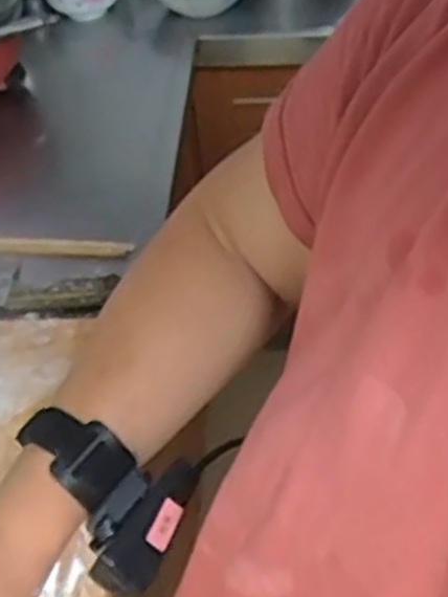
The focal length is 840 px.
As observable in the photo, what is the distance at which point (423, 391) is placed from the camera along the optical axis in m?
0.243

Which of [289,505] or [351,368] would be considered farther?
[289,505]

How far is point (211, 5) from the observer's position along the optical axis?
117.9 cm

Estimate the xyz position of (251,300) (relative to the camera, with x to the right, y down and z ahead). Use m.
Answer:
(0.015, 0.001, 0.457)

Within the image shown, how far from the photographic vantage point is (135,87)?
113.5cm

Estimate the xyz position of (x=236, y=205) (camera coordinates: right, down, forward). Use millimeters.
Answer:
(7, -51, 459)

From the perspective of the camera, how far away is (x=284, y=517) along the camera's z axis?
0.302 meters

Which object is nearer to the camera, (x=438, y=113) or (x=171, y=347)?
(x=438, y=113)

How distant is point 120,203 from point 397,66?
804 mm

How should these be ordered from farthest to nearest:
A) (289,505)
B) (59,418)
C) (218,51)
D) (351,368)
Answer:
1. (218,51)
2. (59,418)
3. (289,505)
4. (351,368)

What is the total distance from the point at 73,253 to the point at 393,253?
0.641 m

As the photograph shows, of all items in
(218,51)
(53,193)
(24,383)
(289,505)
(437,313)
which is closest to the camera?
(437,313)

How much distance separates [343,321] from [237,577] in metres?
0.121

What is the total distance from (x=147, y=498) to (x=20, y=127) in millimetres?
704

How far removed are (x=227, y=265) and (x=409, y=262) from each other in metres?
0.211

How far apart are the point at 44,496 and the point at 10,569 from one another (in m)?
0.035

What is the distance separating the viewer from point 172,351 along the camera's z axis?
1.455ft

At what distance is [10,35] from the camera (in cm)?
98.1

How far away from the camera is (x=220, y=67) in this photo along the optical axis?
119.5 cm

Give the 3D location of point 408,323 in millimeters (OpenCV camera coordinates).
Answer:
(54, 7, 246)

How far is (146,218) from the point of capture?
1046 millimetres

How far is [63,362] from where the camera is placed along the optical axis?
730mm

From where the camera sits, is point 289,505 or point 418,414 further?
point 289,505
